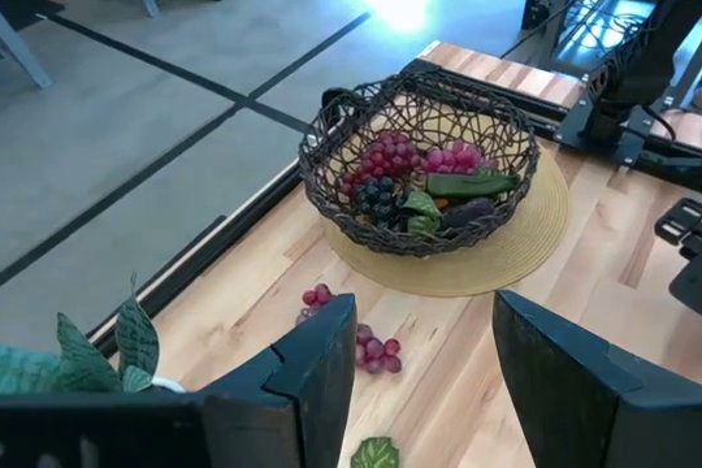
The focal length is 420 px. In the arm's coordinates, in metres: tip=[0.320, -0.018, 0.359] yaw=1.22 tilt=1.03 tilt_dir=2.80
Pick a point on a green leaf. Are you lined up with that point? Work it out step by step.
Green leaf: at (87, 375)
Going straight down, the gripper lands: below the picture
Error right in the picture ≈ -0.240 m
Error up in the picture ≈ 0.063 m
Picture right, in the arm's axes = (cos(yaw), sin(yaw)) = (cos(1.22), sin(1.22)) = (0.344, 0.939)
Picture up, in the arm's axes = (-sin(yaw), cos(yaw)) = (-0.939, 0.344)
Move = error right × picture right + error up × picture up = -0.240 × (0.344, 0.939) + 0.063 × (-0.939, 0.344) = (-0.142, -0.204) m
Target = tip + move = (0.320, -0.018) + (-0.142, -0.204) = (0.178, -0.222) m
Distance to move = √((-0.142)² + (-0.204)²) = 0.249 m
Lined up (within 0.02 m)? 0.249 ≥ 0.02, so no
